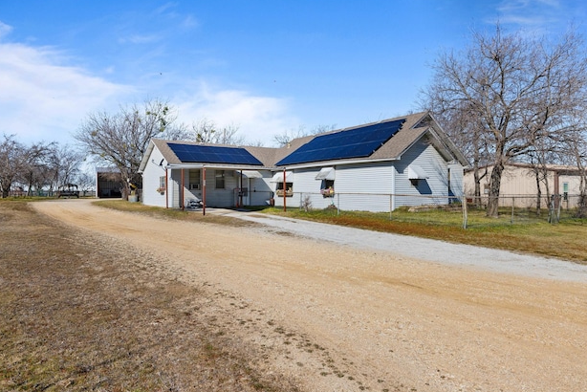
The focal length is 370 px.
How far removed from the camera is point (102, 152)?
35425mm

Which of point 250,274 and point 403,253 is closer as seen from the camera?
point 250,274

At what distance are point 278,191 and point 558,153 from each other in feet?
56.0

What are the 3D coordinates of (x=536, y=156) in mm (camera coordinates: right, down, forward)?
(12360, -2013, 19071)

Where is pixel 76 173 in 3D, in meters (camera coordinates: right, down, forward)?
(-40.74, -4.22, 70.19)

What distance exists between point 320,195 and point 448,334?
2009 centimetres

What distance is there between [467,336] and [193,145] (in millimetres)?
26059

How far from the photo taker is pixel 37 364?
3.50m

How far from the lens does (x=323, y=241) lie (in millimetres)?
11523

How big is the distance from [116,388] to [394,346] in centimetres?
272

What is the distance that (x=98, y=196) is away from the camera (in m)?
50.5

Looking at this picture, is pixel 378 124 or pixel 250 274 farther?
pixel 378 124

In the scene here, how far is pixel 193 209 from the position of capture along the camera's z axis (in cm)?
2354

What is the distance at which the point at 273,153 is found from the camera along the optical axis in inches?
1266

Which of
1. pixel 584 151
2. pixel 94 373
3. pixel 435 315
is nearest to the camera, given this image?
pixel 94 373

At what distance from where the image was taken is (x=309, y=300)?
5573 millimetres

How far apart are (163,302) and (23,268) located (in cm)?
401

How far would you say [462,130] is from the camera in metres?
20.8

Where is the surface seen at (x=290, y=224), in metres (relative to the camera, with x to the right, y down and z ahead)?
(-0.14, 1.21, 15.99)

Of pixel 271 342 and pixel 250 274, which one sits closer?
pixel 271 342

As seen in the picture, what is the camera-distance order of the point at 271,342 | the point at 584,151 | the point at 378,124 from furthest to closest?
1. the point at 378,124
2. the point at 584,151
3. the point at 271,342

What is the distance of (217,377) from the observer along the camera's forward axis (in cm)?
330

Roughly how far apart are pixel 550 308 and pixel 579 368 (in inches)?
79.9
